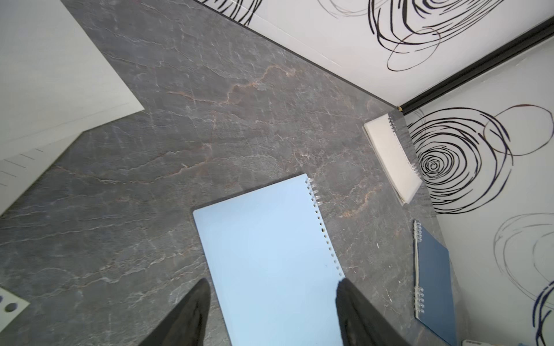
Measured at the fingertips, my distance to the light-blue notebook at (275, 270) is 17 centimeters.
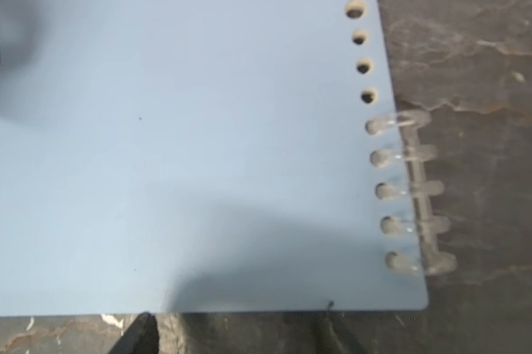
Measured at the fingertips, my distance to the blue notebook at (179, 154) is 6 centimeters.
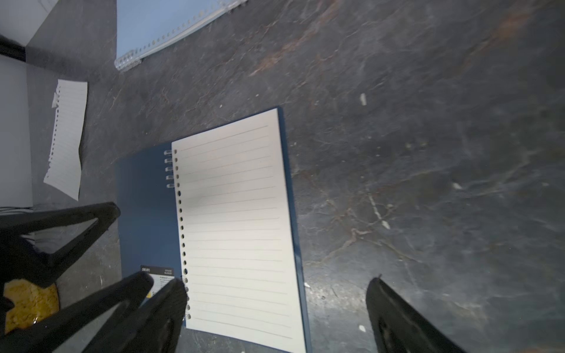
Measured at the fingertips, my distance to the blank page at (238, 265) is 12 centimeters.
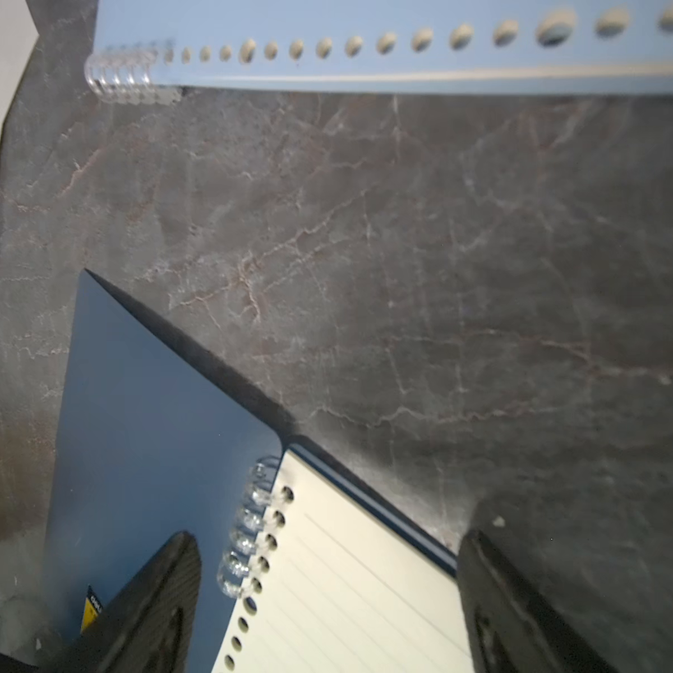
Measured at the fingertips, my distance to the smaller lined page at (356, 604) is 3 centimeters.
